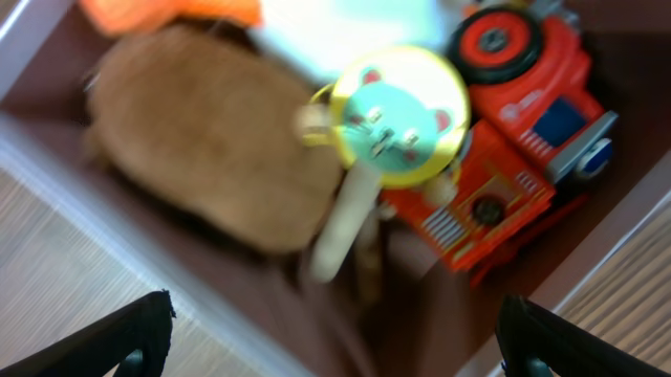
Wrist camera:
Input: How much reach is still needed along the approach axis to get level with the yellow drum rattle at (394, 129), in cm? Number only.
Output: 4.8
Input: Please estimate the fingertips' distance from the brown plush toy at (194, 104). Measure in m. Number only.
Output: 0.074
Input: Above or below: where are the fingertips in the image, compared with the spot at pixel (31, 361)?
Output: above
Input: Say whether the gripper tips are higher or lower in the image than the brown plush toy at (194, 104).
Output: lower
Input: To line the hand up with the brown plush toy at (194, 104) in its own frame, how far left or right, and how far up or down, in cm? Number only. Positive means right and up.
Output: (-4.3, 5.0)
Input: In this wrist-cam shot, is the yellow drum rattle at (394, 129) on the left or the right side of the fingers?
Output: right
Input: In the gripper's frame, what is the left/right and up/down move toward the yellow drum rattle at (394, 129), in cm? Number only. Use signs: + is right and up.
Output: (2.2, 3.8)
